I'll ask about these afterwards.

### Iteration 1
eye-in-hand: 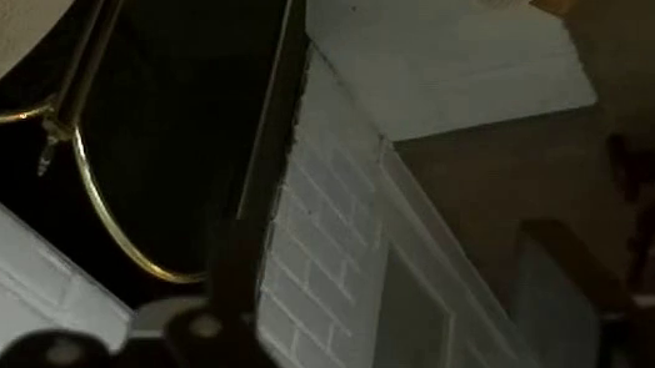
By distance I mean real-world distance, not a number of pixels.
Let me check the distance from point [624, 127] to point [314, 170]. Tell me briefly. About 2.0 feet, straight-line.
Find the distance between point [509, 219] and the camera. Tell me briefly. Depth: 7.0 feet.
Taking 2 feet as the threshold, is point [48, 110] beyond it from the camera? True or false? True
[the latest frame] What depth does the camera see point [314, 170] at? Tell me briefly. 5.5 feet.
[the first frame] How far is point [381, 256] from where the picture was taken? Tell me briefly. About 6.2 feet.

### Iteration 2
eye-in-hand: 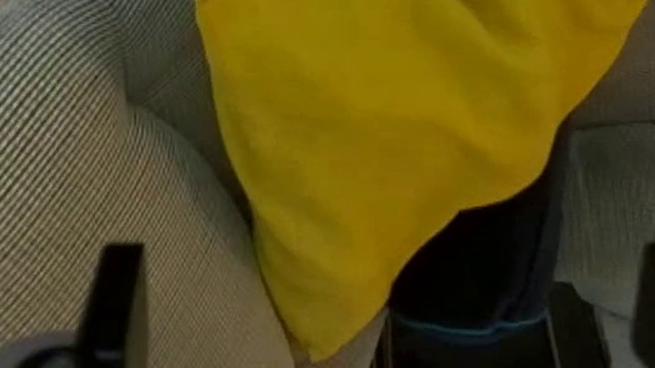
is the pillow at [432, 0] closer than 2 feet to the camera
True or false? True
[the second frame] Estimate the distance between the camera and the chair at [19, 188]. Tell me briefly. Maybe 1.6 feet.

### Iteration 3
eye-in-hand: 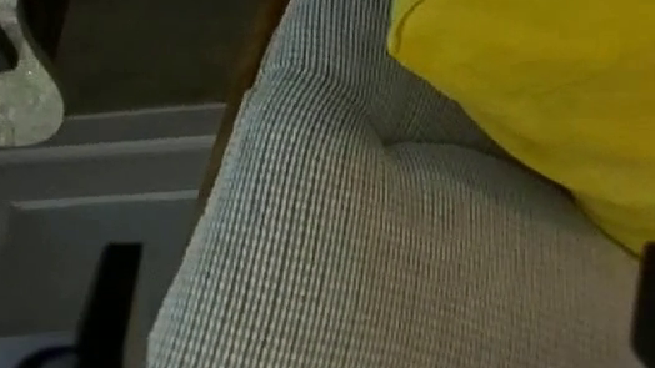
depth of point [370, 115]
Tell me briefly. 1.9 feet from the camera.
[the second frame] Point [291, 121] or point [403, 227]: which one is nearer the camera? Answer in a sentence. It looks like point [291, 121] is nearer.
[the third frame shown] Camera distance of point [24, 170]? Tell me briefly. Maybe 4.5 feet.
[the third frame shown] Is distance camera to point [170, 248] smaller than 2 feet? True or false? False
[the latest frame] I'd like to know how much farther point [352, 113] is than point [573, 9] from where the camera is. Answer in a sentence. My estimate is 0.3 feet.
